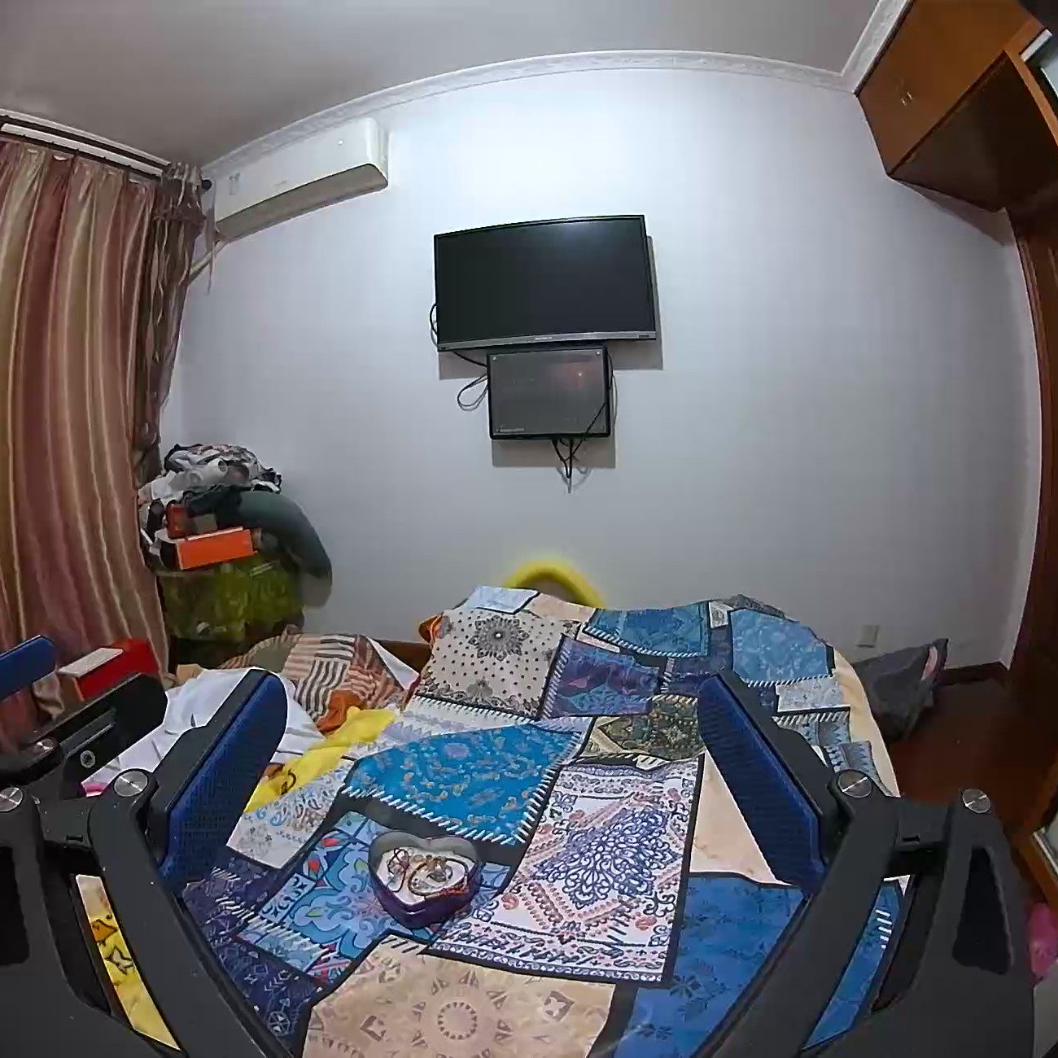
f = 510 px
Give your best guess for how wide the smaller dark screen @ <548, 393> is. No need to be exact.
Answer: 0.4 metres.
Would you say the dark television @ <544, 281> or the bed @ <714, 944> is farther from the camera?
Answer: The dark television.
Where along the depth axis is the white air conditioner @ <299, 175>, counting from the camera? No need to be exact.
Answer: 1.5 metres.
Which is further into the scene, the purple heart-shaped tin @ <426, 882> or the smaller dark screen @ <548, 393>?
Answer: The smaller dark screen.
